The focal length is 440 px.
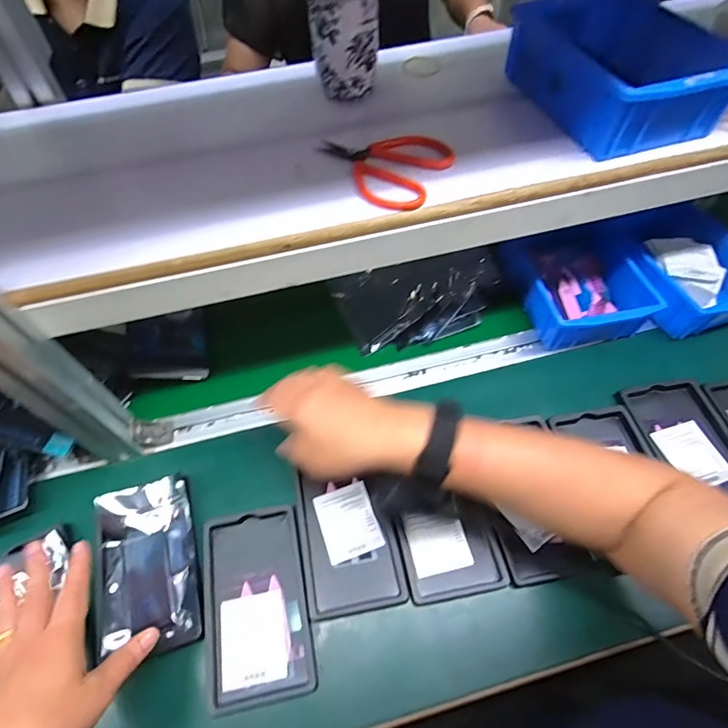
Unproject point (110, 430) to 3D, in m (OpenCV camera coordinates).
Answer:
(-0.258, 0.068, 0.438)

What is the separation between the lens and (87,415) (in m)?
0.407

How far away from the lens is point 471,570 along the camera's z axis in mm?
427

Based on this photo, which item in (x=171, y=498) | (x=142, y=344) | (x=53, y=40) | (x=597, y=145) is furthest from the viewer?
(x=53, y=40)

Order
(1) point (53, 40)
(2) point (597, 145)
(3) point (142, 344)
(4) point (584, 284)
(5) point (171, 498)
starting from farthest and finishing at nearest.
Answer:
(1) point (53, 40)
(4) point (584, 284)
(3) point (142, 344)
(5) point (171, 498)
(2) point (597, 145)

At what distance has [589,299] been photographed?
0.585m

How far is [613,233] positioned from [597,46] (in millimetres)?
222

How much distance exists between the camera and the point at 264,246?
0.359 metres

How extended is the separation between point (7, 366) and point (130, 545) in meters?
0.217

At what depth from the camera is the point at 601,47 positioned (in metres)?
0.472

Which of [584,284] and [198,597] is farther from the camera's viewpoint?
[584,284]

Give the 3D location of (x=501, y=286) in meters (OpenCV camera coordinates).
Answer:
(0.197, -0.112, 0.643)

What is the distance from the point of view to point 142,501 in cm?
45.1

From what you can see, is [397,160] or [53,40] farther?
[53,40]

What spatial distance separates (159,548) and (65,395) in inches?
7.00

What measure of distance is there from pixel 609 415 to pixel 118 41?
0.948 meters

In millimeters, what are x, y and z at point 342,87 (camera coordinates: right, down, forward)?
(-23, -287, 456)

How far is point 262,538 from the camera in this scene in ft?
1.448

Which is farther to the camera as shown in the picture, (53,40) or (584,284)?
(53,40)

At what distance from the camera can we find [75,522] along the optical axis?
0.458m

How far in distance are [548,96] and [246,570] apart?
1.821 ft

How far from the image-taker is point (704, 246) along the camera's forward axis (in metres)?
0.596

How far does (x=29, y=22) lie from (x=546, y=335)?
69.4 centimetres
